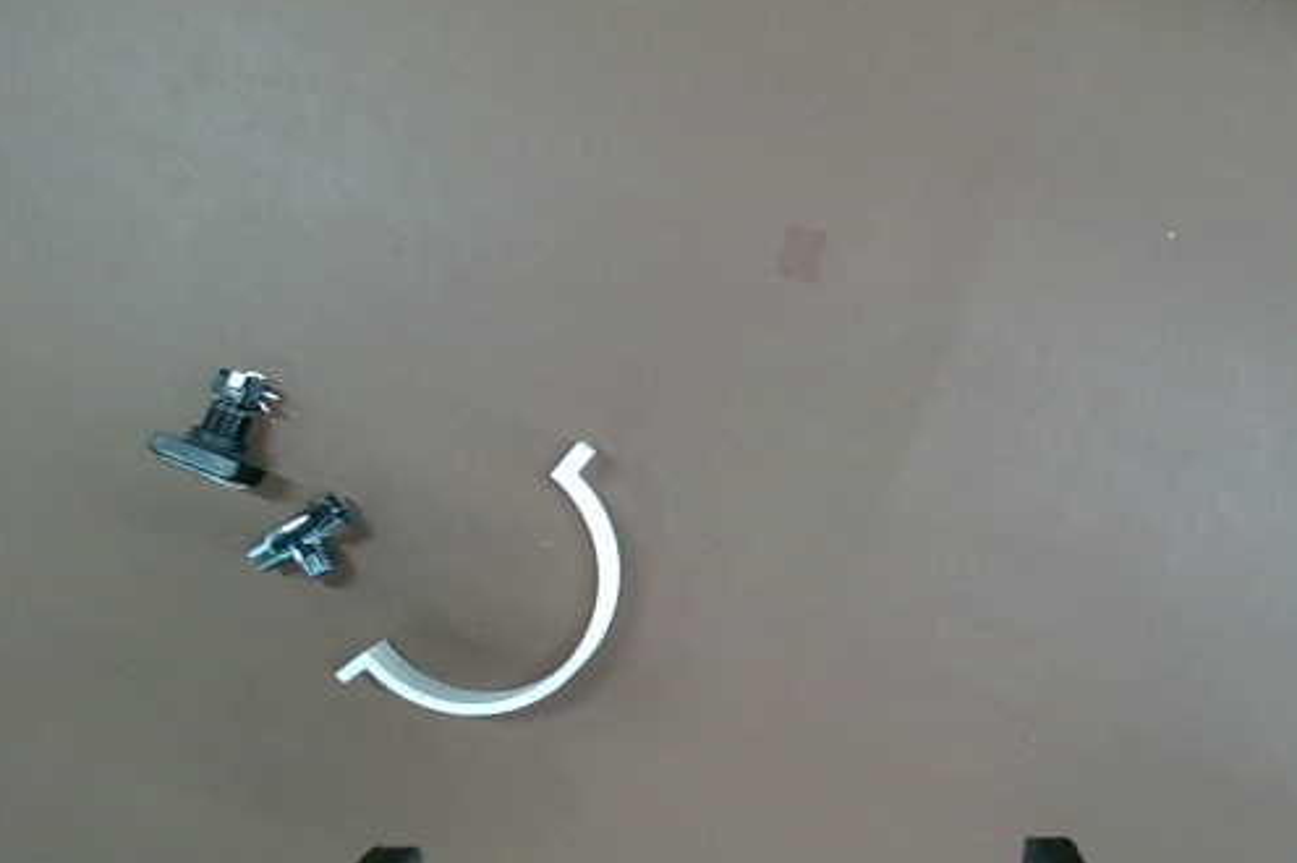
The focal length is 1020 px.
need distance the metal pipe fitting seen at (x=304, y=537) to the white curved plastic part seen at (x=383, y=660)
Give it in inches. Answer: 3.3
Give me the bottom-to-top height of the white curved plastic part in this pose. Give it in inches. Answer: 0.7
